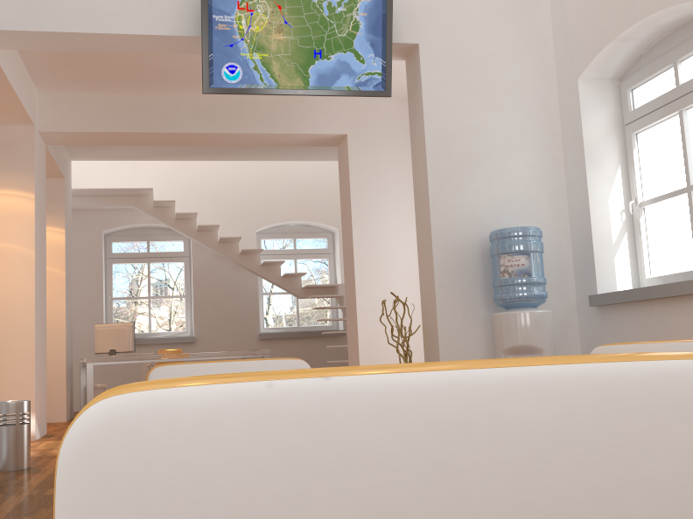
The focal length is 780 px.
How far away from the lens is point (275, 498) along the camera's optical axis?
857 mm

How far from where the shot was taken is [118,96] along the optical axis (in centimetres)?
782

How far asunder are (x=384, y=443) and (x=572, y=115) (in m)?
5.49

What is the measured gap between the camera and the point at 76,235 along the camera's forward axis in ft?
37.2

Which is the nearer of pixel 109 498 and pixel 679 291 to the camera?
pixel 109 498

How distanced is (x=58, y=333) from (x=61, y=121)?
2.90 m

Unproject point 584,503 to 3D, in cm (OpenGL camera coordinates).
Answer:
(28, -29, -92)

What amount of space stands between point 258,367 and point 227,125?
4.33 m

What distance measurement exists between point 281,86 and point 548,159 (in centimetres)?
214

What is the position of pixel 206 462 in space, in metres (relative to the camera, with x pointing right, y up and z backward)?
(-0.15, -0.22, -0.85)

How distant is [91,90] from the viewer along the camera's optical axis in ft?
25.2

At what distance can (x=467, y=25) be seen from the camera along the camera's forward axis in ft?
19.9

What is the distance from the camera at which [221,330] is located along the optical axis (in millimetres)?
11652

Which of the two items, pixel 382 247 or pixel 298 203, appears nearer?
pixel 382 247

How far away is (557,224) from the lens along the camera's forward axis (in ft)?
19.7

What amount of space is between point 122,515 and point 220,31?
5016mm

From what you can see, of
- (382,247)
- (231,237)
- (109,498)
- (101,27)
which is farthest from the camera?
(231,237)

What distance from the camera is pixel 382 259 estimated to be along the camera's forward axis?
8225 mm

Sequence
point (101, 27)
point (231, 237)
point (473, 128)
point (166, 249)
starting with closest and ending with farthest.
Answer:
point (101, 27) < point (473, 128) < point (231, 237) < point (166, 249)

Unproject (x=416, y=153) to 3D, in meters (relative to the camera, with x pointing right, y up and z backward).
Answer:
(0.55, 0.83, -6.06)

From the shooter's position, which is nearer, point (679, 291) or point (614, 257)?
point (679, 291)

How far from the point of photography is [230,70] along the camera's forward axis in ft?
18.0

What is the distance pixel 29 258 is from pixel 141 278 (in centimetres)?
632
